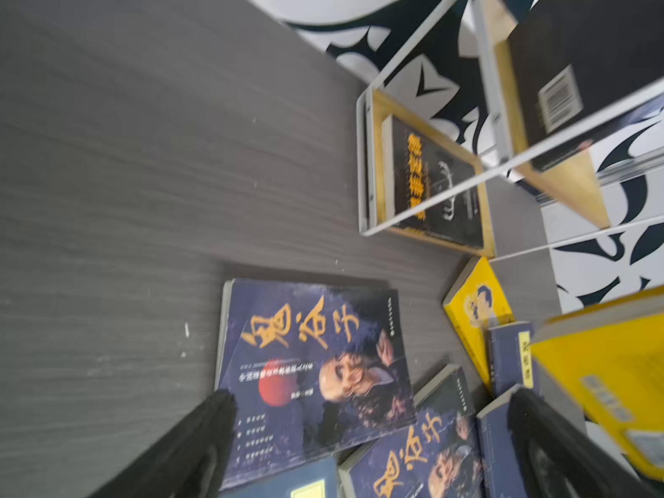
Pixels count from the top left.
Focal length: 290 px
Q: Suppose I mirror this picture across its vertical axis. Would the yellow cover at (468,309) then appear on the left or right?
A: left
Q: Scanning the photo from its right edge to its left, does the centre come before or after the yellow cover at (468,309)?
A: after
